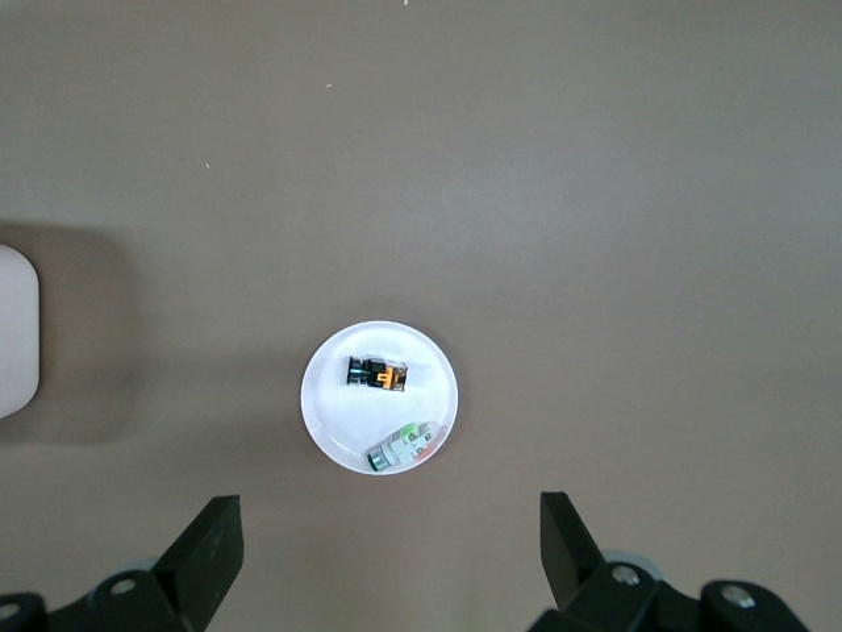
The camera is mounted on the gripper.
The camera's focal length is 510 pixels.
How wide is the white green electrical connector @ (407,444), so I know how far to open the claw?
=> ~3.6 cm
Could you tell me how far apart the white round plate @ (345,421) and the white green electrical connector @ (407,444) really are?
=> ~8.4 cm
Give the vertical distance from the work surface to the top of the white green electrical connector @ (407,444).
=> ~3.9 cm
